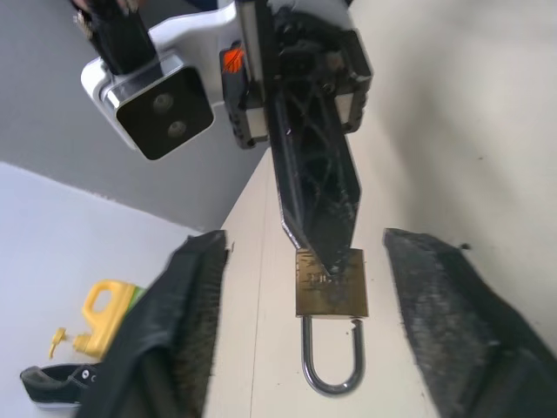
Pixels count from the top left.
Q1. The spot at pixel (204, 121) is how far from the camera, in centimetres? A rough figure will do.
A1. 16 cm

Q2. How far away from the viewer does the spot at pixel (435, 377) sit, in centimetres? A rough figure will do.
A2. 7 cm

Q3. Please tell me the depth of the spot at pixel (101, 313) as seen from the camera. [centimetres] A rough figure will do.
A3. 53 cm

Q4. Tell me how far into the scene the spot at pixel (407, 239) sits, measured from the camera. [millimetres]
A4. 88 mm

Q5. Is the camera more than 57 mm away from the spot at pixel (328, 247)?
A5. Yes

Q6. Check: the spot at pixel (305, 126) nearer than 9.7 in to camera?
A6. Yes

